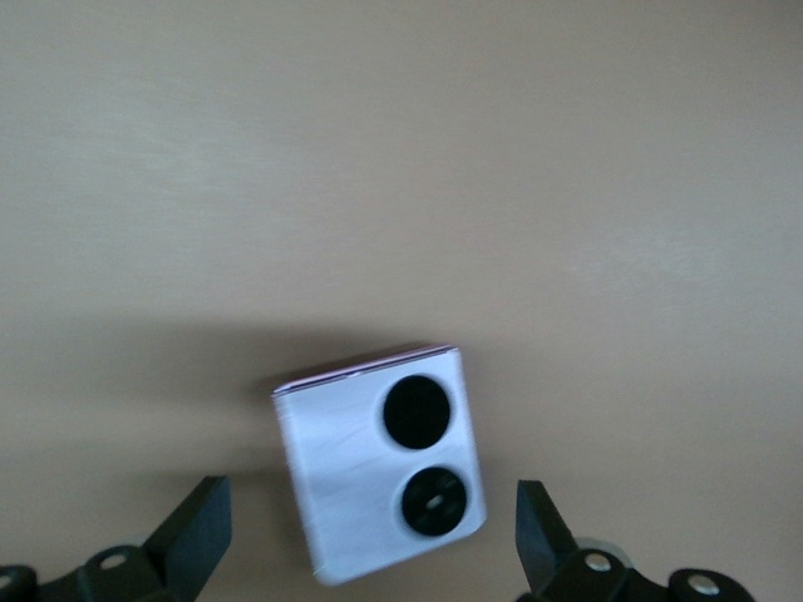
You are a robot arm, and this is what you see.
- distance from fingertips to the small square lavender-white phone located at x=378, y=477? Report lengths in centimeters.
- 0.8 cm
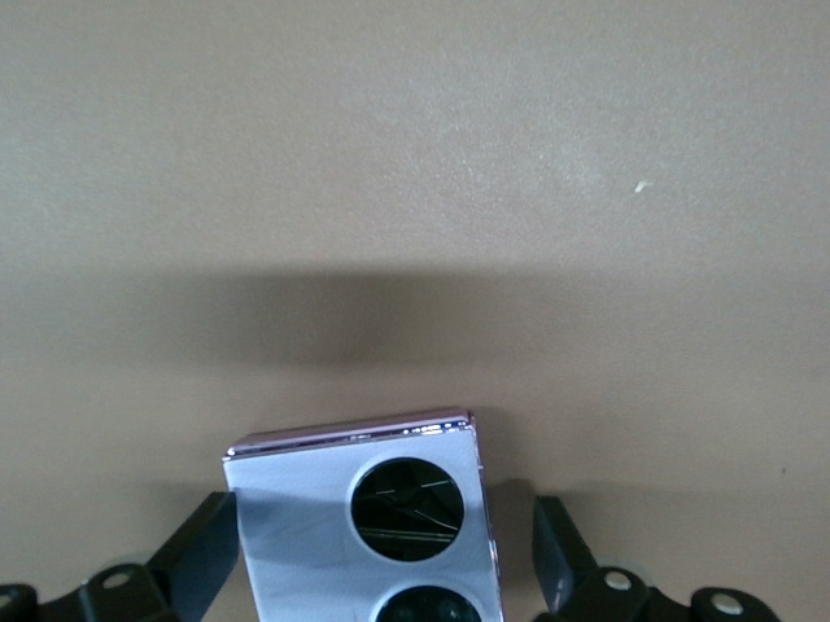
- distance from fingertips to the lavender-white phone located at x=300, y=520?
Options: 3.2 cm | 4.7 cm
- 3.2 cm
